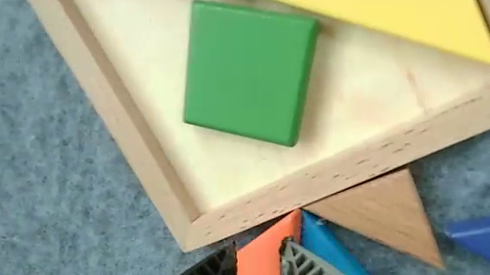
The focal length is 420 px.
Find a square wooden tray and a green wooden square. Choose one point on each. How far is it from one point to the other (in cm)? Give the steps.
Square wooden tray: at (112, 104), depth ≈ 13.4 cm
Green wooden square: at (251, 71), depth ≈ 11.7 cm
Offset in the image plane ≈ 4.5 cm
Depth offset = 13.4 - 11.7 = 1.7 cm
Total distance = sqrt(offset in the image plane^2 + depth offset^2) = sqrt(4.5^2 + 1.7^2) = 4.8 cm
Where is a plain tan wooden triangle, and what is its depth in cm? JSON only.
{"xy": [382, 214], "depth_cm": 12.4}
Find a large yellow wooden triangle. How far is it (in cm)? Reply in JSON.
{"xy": [382, 7], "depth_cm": 10.3}
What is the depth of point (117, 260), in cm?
16.6
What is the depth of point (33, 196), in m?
0.164
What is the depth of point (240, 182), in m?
0.138
